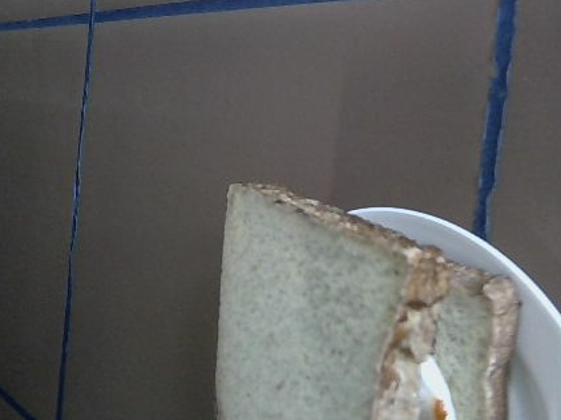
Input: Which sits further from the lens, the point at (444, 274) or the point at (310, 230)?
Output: the point at (310, 230)
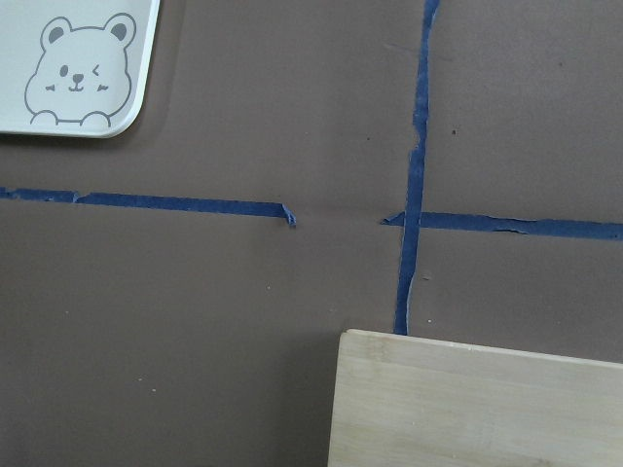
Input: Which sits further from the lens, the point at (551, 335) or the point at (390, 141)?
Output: the point at (390, 141)
